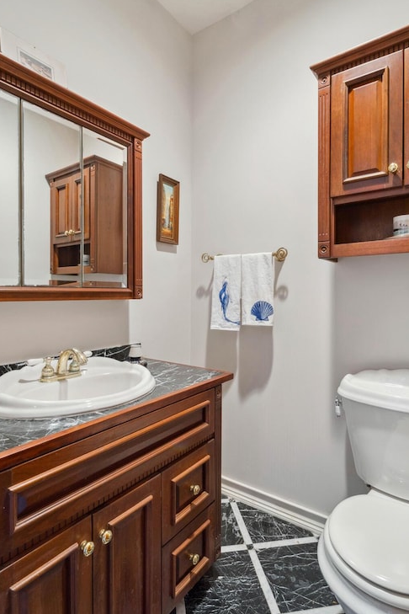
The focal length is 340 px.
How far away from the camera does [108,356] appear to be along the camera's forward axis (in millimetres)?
1564

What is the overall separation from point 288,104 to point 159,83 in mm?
698

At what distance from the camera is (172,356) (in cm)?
197

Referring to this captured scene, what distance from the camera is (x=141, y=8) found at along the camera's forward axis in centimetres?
175

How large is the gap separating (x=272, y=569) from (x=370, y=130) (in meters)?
1.80

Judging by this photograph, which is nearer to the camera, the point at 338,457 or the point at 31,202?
the point at 31,202

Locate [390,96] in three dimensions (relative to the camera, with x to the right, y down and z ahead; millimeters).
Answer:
(661, -745, 1234)

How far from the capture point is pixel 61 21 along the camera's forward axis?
4.62 ft

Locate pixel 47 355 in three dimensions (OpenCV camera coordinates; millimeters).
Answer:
(-627, 192, 1371)

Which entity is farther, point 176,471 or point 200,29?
point 200,29

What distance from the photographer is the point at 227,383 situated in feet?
6.49

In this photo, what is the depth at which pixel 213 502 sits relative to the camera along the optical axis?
4.34ft

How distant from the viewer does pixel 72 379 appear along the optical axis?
4.00 ft

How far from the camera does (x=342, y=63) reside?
1.32 metres

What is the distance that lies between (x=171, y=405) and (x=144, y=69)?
168 cm

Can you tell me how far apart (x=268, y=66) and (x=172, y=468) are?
192cm

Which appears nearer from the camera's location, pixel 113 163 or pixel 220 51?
pixel 113 163

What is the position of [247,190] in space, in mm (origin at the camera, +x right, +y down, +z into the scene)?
(233, -623, 1863)

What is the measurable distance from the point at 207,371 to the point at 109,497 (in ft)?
1.96

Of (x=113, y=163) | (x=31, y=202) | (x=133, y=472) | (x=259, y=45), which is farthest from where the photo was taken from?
(x=259, y=45)

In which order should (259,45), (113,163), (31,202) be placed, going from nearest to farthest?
(31,202) → (113,163) → (259,45)

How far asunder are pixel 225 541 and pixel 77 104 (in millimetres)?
1998

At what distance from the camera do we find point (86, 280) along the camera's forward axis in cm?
142
